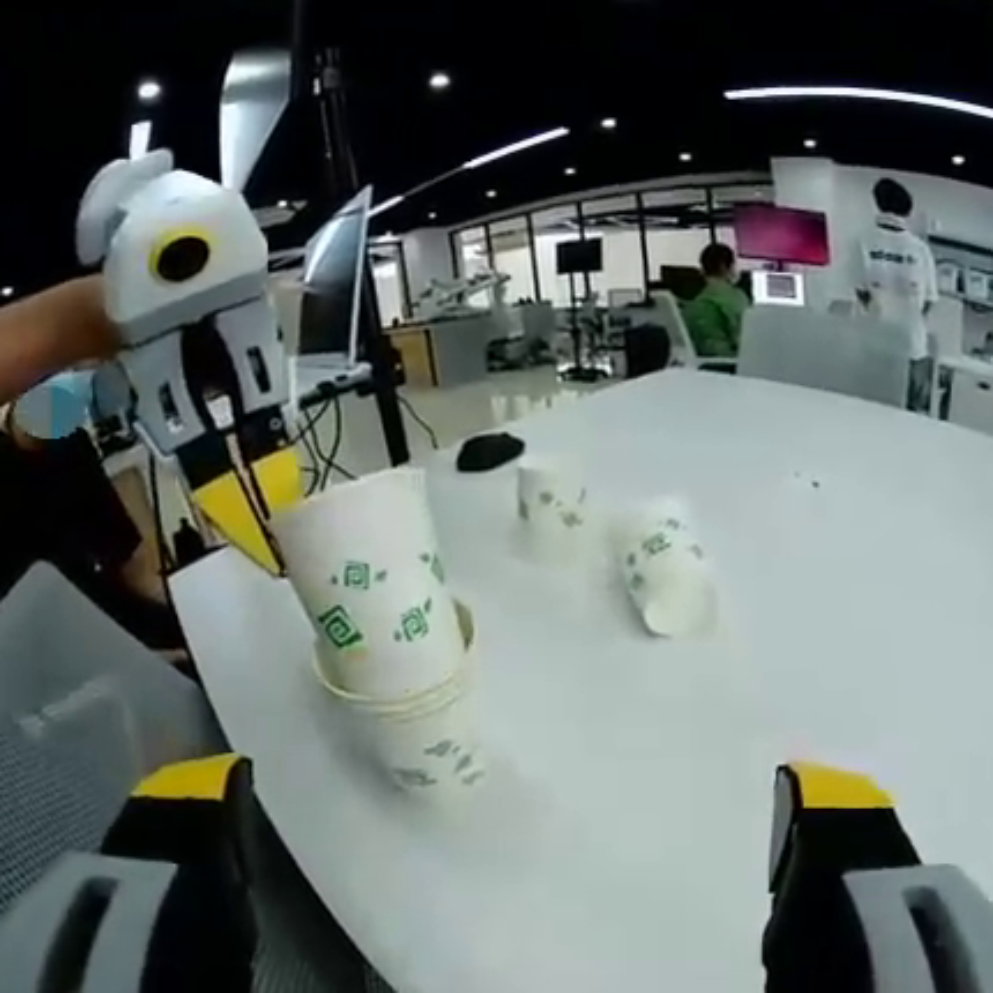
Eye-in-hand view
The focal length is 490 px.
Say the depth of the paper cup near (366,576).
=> 16.9 centimeters.
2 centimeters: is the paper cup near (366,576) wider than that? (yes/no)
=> Yes.
